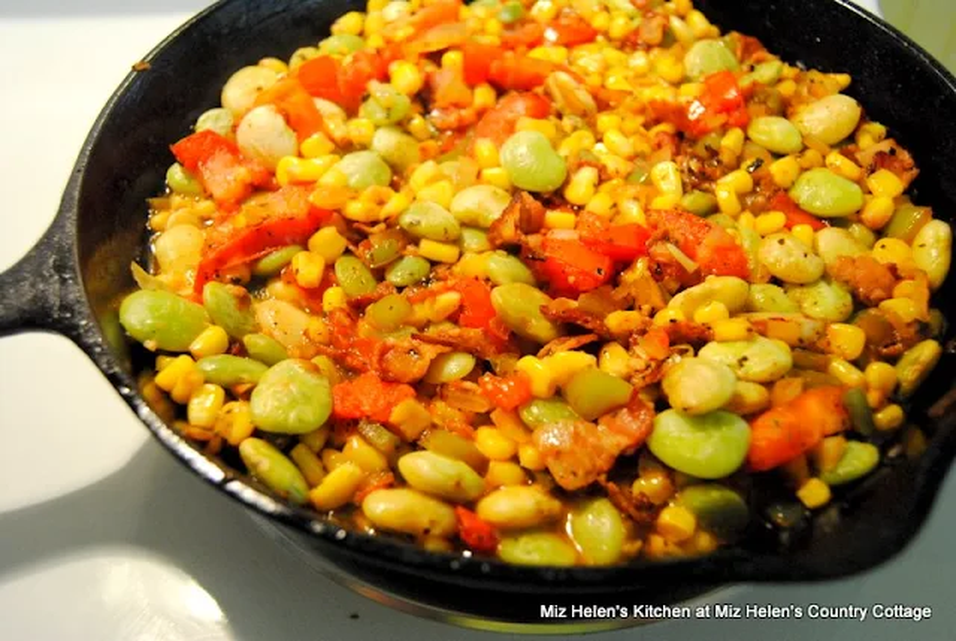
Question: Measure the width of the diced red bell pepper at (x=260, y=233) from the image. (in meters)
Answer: 0.014 meters

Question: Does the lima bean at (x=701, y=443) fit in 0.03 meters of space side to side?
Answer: yes

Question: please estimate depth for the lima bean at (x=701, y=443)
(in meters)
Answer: 0.302 meters

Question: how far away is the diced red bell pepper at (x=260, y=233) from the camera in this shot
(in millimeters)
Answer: 356 millimeters

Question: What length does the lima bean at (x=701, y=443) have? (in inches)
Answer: 0.9 inches

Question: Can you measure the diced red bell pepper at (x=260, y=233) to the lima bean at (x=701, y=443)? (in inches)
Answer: 5.3 inches

